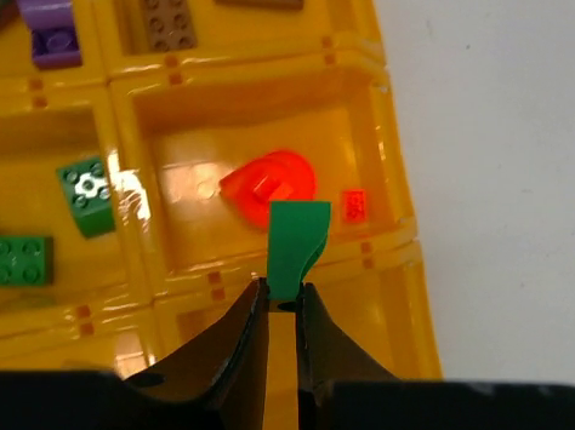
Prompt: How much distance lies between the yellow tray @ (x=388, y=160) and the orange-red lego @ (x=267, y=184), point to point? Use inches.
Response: 3.2 inches.

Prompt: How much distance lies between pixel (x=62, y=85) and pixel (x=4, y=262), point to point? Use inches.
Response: 4.7 inches.

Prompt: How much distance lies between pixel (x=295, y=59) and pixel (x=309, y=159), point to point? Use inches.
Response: 3.6 inches.

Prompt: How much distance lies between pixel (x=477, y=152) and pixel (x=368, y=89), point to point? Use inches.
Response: 4.8 inches.

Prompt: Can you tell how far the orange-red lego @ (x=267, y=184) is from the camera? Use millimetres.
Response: 313 millimetres.

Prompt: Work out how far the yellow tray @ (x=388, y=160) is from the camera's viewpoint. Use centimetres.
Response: 31.6 centimetres.

